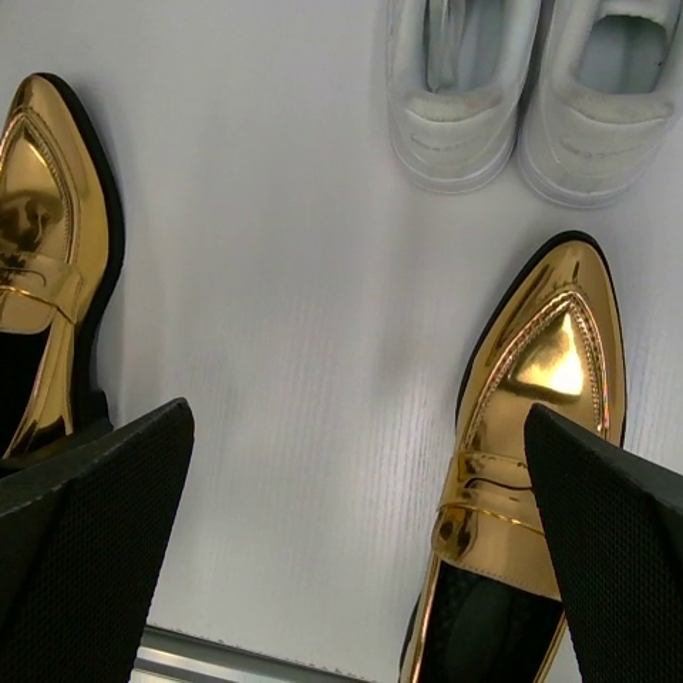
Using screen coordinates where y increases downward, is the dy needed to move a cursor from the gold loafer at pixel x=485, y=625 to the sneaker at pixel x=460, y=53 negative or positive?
Negative
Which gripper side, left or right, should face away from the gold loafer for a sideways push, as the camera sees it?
Left
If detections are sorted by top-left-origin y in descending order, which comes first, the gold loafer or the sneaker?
The gold loafer
